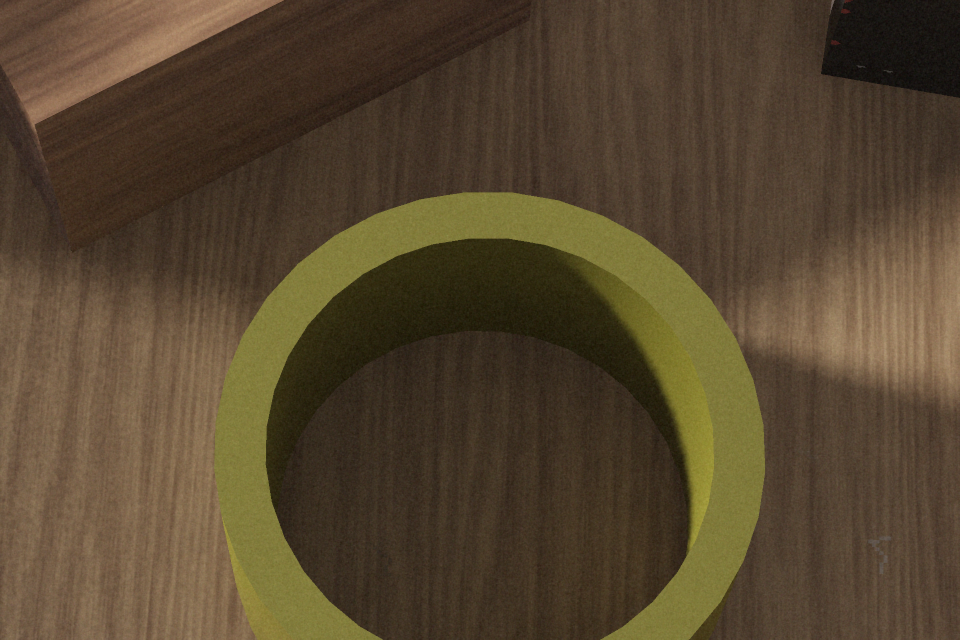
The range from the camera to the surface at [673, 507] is fifty-four centimetres.
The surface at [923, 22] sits fifty-four centimetres from the camera.
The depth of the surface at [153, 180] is fifty-four centimetres.
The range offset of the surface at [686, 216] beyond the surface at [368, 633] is eight centimetres.
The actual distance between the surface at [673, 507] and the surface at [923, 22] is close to ten centimetres.
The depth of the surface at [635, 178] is fifty-six centimetres.
